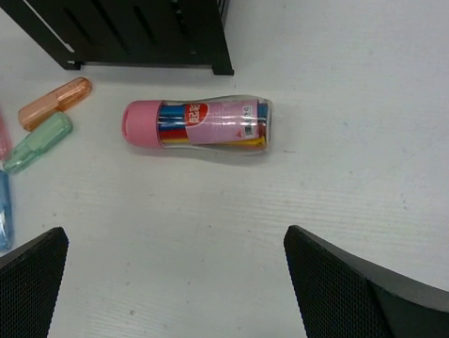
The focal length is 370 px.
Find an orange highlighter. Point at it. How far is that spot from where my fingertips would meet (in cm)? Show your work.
Where the fingertips would meet: at (175, 229), depth: about 14.9 cm
Orange highlighter: at (74, 91), depth: about 38.0 cm
Ahead = object depth - fingertip depth = 38.0 - 14.9 = 23.1 cm
Right of the fingertips: about -10.6 cm
Down from the fingertips: about -11.3 cm
Distance = sqrt(ahead^2 + right^2 + down^2) = sqrt(23.1^2 + (-10.6)^2 + (-11.3)^2) = 27.8 cm
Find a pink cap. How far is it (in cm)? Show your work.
Location: (139, 121)
Opposite edges: (141, 101), (141, 146)
Apparent span = 146 - 101 = 45 px
Actual span: about 3.9 cm
Depth = focal length * actual span / apparent span = 370 * 3.9 / 45 = 32.1 cm
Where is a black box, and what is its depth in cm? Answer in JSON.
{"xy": [118, 8], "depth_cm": 28.2}
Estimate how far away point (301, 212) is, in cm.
30.5
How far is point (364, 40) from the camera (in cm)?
32.6
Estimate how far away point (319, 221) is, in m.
0.299
